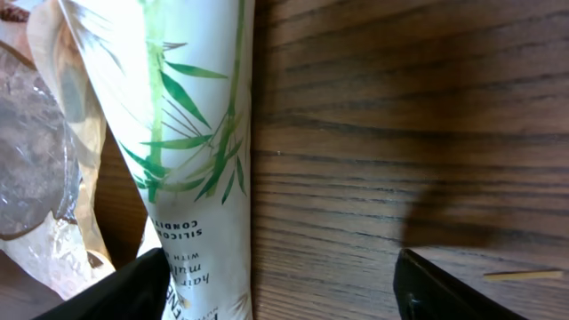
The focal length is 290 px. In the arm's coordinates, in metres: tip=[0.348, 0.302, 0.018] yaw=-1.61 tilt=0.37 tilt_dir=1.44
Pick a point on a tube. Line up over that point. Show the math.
Tube: pixel (164, 48)
Going straight down, the gripper lands at: (304, 222)
Gap right in the image: about -0.025 m
Gap up in the image: about 0.066 m
Image right, in the arm's axes = (cos(yaw), sin(yaw)) = (cos(-1.61), sin(-1.61)) = (-0.039, -0.999)
Image up, in the arm's axes = (-sin(yaw), cos(yaw)) = (0.999, -0.039)
Move = gap right * image right + gap up * image up = -0.025 * (-0.039, -0.999) + 0.066 * (0.999, -0.039) = (0.067, 0.022) m
New position = tip + move = (0.348, 0.302) + (0.067, 0.022) = (0.415, 0.324) m
Distance to move = sqrt(0.067^2 + 0.022^2) = 0.071 m
Lined up already (within 0.02 m)? 0.071 >= 0.02, so no
